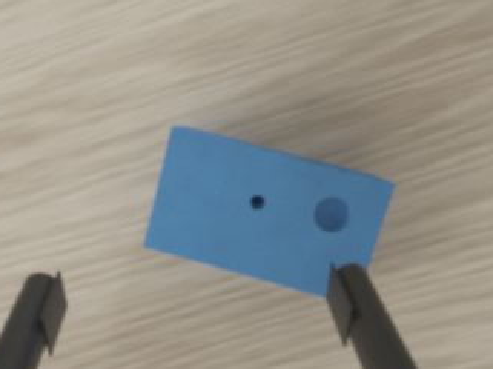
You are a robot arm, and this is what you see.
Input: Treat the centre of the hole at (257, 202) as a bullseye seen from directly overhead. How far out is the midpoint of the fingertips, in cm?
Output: approximately 2.6cm
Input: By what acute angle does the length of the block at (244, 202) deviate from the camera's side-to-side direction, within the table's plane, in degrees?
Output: approximately 15°
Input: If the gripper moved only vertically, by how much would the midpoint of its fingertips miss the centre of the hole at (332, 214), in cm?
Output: approximately 5.0cm
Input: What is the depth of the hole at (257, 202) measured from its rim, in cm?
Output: approximately 1.1cm
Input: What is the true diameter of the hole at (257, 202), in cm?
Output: approximately 0.6cm
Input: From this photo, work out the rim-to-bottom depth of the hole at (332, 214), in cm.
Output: approximately 0.6cm
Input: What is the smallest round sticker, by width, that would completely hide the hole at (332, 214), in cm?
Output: approximately 1.4cm
